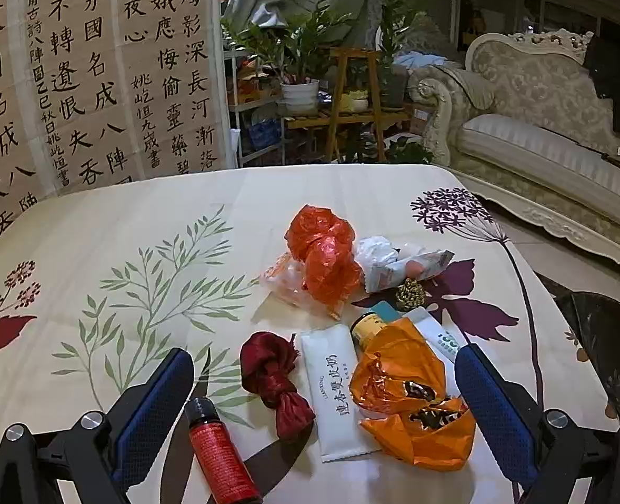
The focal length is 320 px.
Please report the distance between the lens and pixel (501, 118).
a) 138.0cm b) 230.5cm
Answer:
a
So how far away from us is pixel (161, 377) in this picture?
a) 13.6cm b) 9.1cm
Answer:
b
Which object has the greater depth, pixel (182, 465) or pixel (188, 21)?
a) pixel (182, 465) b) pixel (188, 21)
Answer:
b
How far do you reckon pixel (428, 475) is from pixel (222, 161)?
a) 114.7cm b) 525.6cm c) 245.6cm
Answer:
a
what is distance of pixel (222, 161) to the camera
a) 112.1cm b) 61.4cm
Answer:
a
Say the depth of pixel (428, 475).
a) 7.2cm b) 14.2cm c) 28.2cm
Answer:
b
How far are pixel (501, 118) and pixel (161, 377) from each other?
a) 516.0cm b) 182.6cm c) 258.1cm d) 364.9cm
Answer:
b
